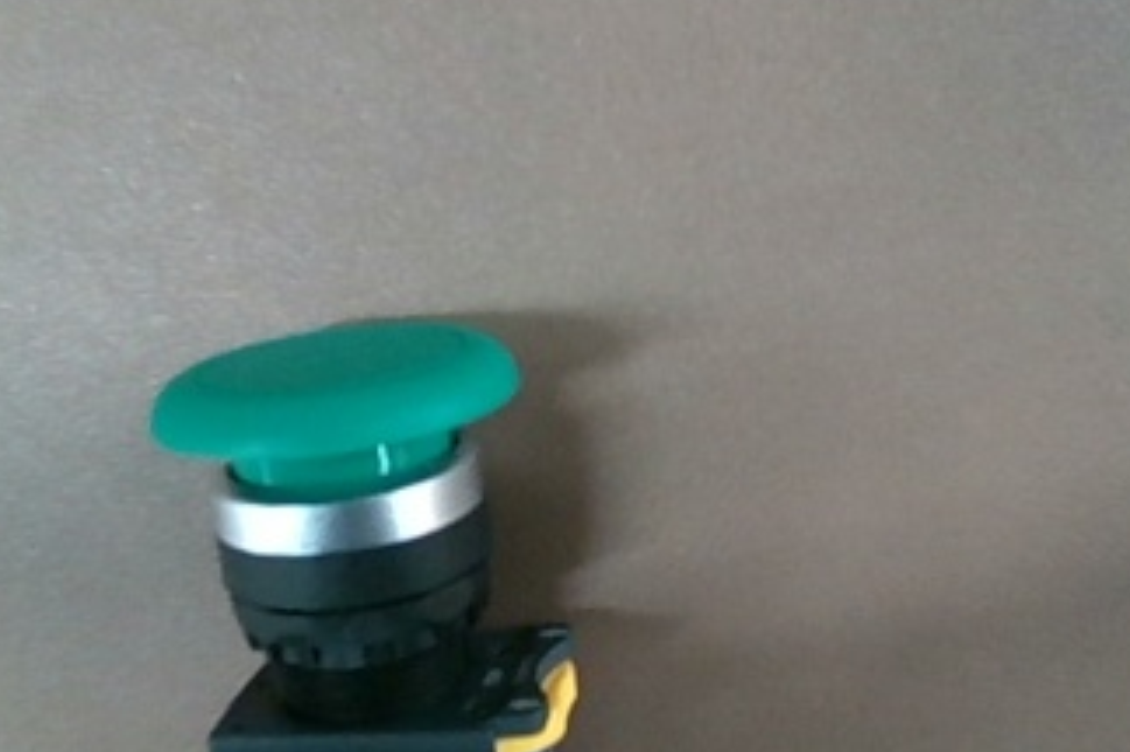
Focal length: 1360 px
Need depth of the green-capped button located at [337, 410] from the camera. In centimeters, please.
Approx. 14.0 cm
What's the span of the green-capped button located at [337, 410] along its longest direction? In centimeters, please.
Approx. 3.8 cm
